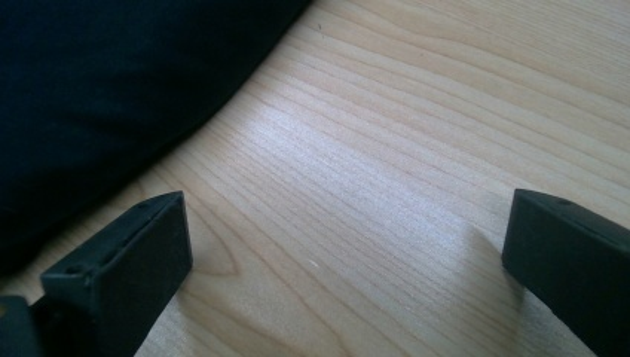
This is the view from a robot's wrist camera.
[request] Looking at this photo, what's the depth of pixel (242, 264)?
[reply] I'd estimate 9.5 cm.
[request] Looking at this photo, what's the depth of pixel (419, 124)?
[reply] I'd estimate 11.6 cm.
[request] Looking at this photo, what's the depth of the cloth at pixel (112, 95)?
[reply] I'd estimate 8.8 cm.
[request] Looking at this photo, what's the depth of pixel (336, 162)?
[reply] I'd estimate 10.9 cm.
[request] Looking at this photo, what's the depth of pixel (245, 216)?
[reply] I'd estimate 10.1 cm.
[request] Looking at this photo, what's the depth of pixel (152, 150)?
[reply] I'd estimate 10.3 cm.
